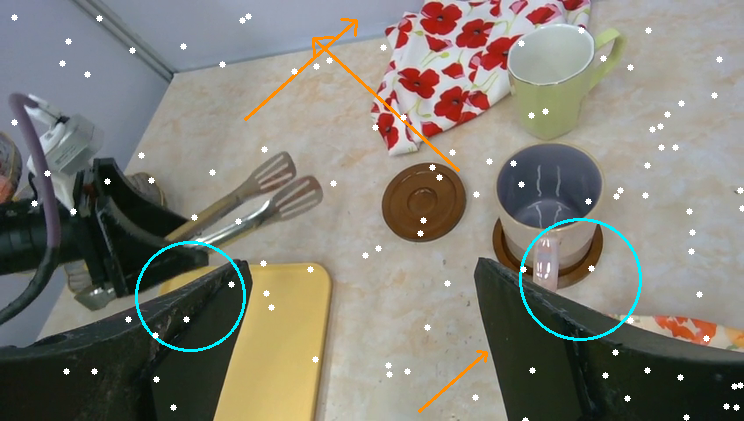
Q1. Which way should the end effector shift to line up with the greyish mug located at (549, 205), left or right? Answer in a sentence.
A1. The greyish mug located at (549, 205) lies to the gripper's right.

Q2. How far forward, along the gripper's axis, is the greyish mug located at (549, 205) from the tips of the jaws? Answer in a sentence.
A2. The remaining forward travel before the fingers are even with the greyish mug located at (549, 205) is 193 mm.

